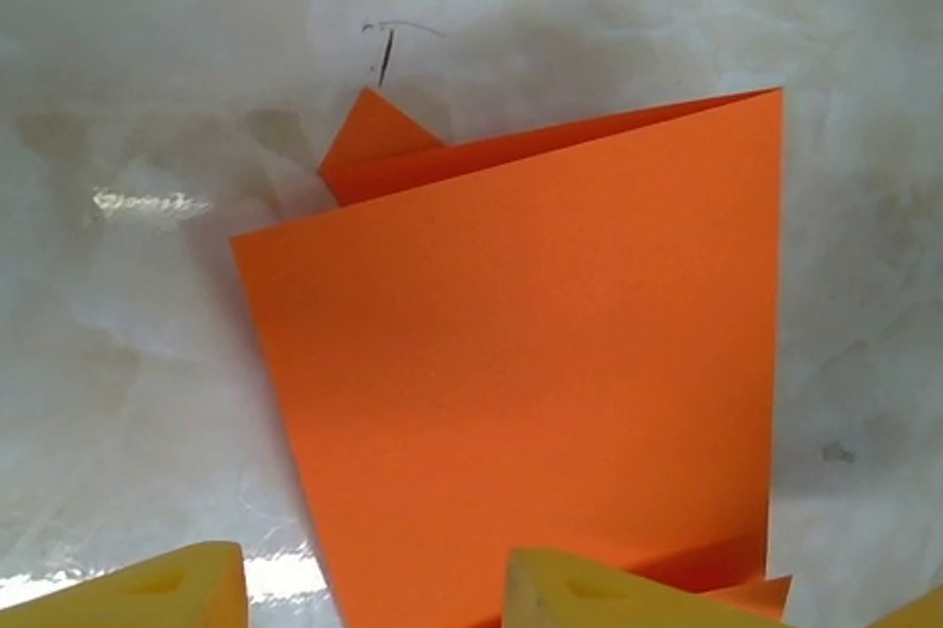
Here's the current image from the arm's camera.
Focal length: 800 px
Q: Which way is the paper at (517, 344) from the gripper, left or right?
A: Right
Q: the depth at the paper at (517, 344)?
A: Approx. 13.5 cm
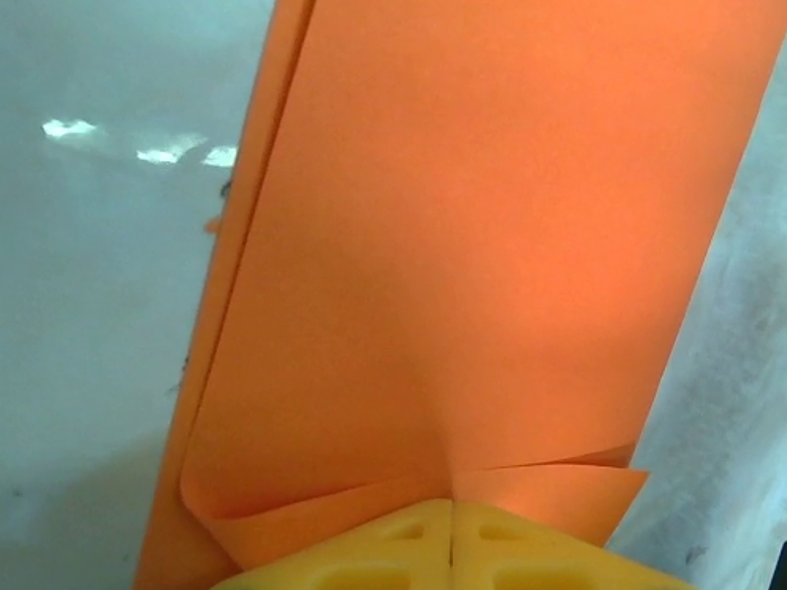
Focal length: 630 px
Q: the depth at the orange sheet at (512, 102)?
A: Approx. 7.9 cm
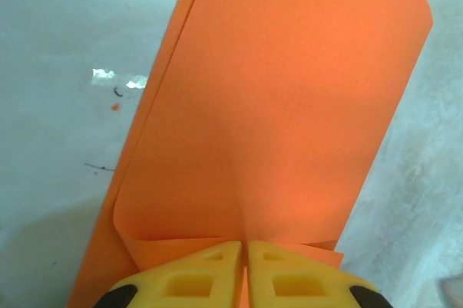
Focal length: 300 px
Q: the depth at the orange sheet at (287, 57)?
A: Approx. 8.3 cm
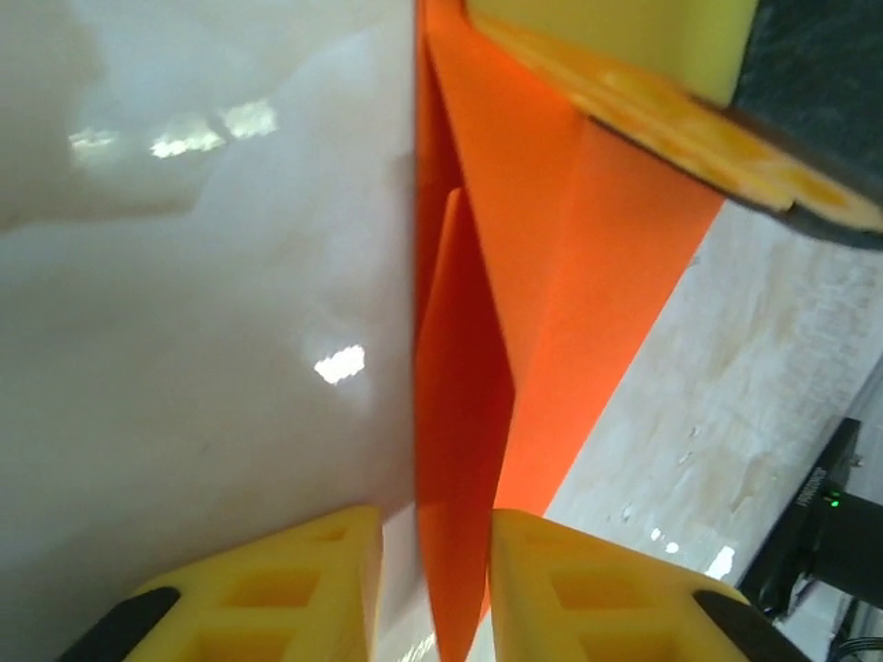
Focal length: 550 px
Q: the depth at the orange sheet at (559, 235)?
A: Approx. 10.9 cm
